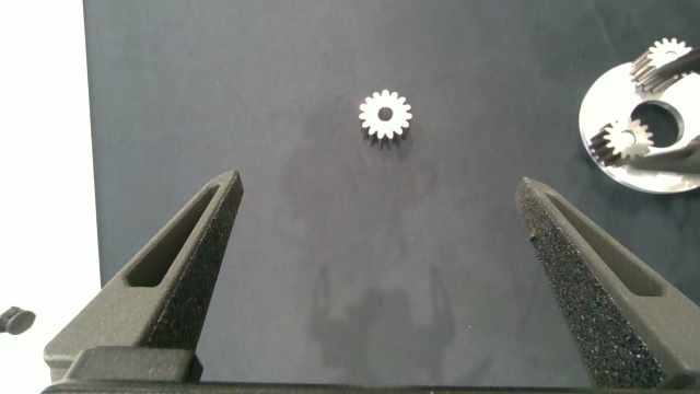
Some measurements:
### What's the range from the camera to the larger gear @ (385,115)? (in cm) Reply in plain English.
The larger gear @ (385,115) lies at roughly 36.1 centimeters from the camera.

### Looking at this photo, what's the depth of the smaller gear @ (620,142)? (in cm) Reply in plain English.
Measured from the camera, the smaller gear @ (620,142) is 33.7 centimeters away.

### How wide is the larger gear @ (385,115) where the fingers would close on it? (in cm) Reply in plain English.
Measured across, the larger gear @ (385,115) comes to 4.8 centimeters.

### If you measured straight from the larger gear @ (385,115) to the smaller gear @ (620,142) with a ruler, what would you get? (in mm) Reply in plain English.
The Euclidean distance from the larger gear @ (385,115) to the smaller gear @ (620,142) measures 227 millimeters.

